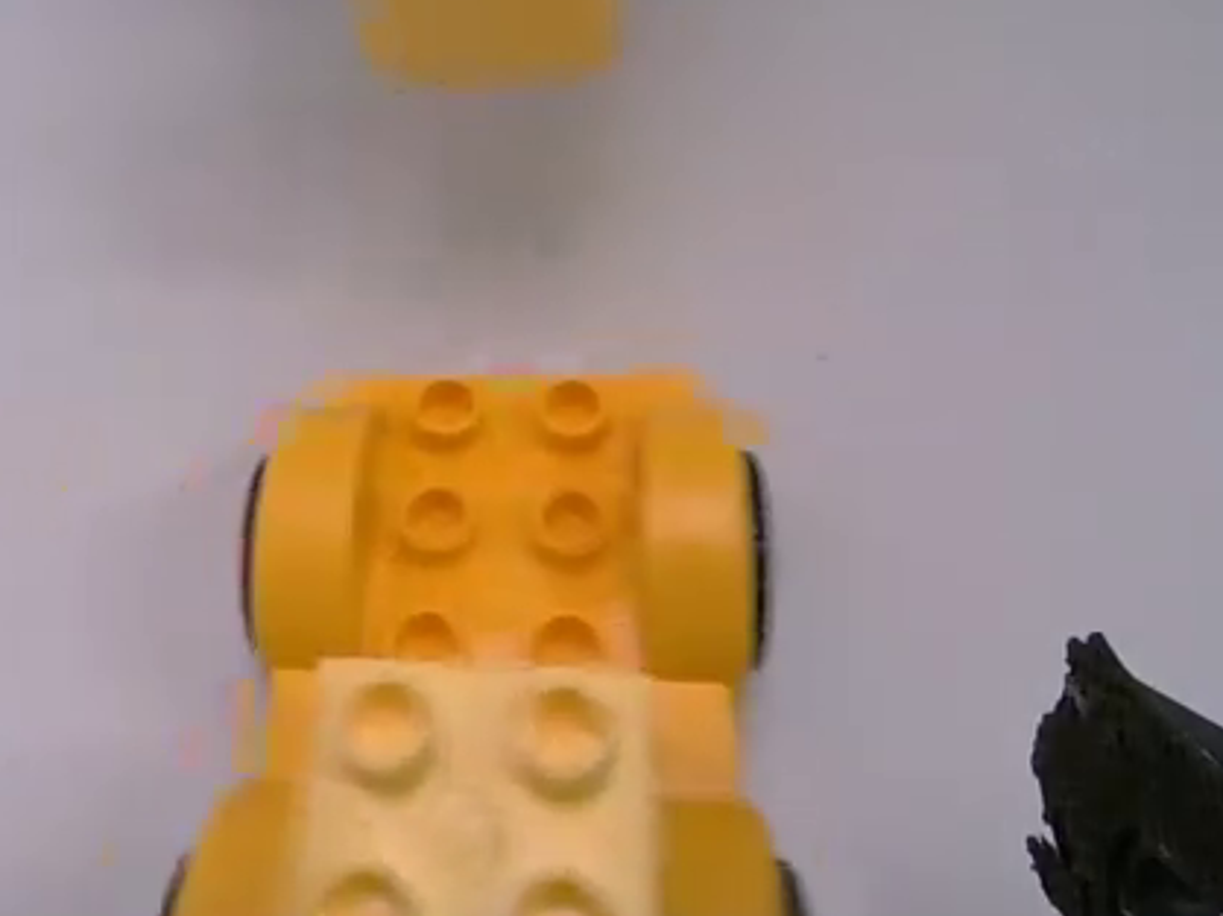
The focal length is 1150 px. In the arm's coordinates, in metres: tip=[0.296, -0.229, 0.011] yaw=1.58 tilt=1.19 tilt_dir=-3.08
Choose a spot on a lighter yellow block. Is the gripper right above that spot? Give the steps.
Lighter yellow block: at (478, 847)
Where the gripper would land: (488, 772)
Offset right in the picture: about -0.001 m
Offset up in the picture: about -0.006 m
Picture right, in the arm's axes = (cos(yaw), sin(yaw)) = (cos(1.58), sin(1.58)) = (-0.009, 1.000)
Picture up, in the arm's axes = (-sin(yaw), cos(yaw)) = (-1.000, -0.009)
Move = offset right * picture right + offset up * picture up = -0.001 * (-0.009, 1.000) + (-0.006) * (-1.000, -0.009) = (0.006, -0.001) m
Goal = tip + move = (0.296, -0.229) + (0.006, -0.001) = (0.302, -0.230) m
Distance to move = sqrt(0.006^2 + (-0.001)^2) = 0.006 m
Lined up (within 0.02 m)? 0.006 < 0.02, so yes
